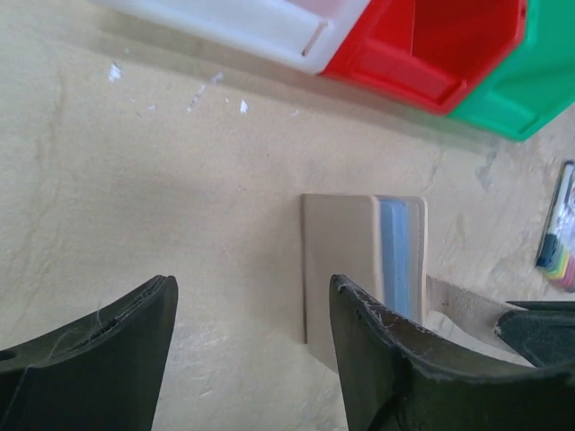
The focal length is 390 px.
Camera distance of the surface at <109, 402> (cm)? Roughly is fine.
Close to 8 cm.
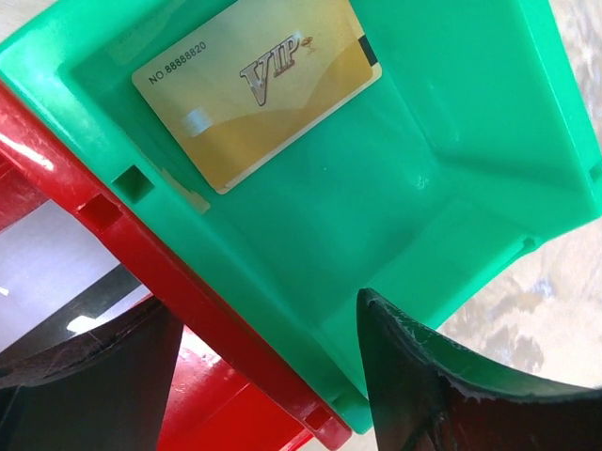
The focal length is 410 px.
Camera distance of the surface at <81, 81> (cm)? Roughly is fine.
Close to 9 cm.
